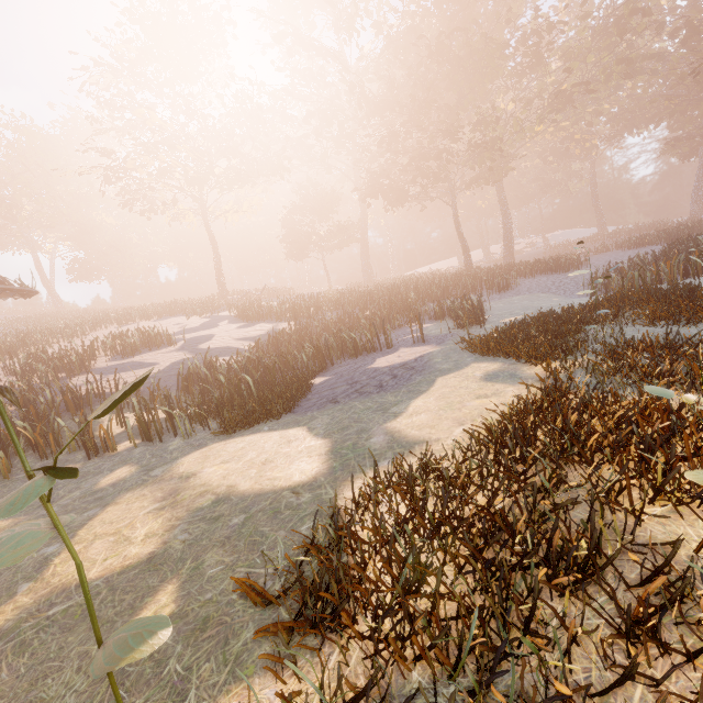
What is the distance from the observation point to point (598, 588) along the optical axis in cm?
252

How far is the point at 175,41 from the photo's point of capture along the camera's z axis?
97.3ft

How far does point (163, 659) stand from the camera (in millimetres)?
2828

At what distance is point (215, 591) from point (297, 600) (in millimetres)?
1042

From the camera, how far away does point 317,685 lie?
2.34 meters

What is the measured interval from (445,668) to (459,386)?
579 centimetres

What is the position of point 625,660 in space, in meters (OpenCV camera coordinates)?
(1.60, 1.81, 2.06)

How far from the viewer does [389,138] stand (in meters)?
32.3

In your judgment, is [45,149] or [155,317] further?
[45,149]

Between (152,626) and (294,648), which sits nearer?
(152,626)

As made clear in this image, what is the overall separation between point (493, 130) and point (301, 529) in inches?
1351

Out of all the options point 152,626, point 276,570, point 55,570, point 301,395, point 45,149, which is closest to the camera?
point 152,626

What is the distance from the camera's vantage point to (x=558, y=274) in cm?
2753

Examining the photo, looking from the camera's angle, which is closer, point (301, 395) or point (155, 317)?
point (301, 395)

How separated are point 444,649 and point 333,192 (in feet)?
147

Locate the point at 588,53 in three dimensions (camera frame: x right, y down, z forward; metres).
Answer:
(21.55, -27.15, 32.00)

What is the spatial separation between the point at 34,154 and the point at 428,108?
62.3 meters

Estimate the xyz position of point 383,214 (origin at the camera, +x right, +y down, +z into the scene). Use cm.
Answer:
(608, -2568, 6600)

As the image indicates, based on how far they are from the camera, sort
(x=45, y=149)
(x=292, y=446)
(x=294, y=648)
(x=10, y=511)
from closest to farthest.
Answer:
(x=10, y=511) < (x=294, y=648) < (x=292, y=446) < (x=45, y=149)

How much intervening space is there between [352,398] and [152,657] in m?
6.16

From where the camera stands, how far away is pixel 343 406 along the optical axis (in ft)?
26.7

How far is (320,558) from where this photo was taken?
3350mm

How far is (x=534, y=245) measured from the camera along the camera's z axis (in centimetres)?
7100
